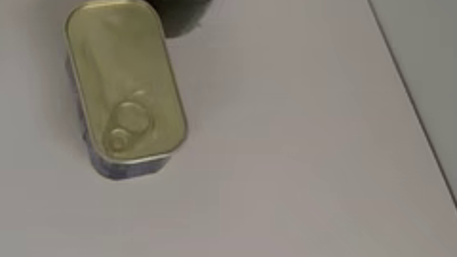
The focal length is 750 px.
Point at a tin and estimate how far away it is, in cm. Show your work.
Position in the image: (124, 84)
Opposite edges: (76, 96), (173, 76)
Span in pixels = sqrt((173 - 76)**2 + (96 - 76)**2) = 99 px
True span ~ 5.6 cm
Distance = focal length * true span / span in pixels = 750 * 5.6 / 99 = 42.4 cm
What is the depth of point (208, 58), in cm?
50.2
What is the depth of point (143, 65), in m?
0.435
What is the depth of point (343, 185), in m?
0.504
